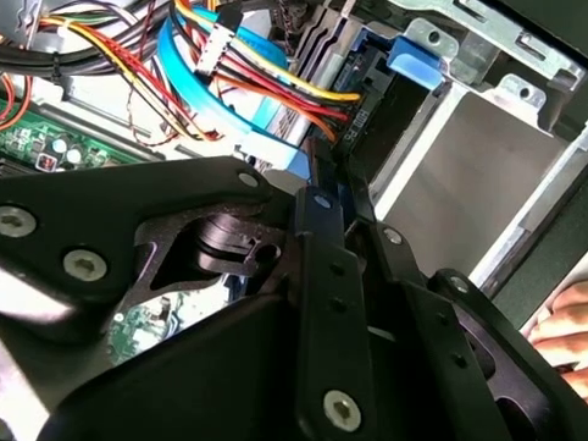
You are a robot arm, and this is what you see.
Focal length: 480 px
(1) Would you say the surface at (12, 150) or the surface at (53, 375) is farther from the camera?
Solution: the surface at (12, 150)
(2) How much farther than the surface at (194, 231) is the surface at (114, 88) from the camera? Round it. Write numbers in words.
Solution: eighteen centimetres
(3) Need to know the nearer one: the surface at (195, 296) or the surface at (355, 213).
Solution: the surface at (355, 213)
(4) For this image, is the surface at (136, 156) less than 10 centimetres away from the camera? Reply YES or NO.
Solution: NO
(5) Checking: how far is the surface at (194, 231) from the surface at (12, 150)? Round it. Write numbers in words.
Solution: twenty-four centimetres
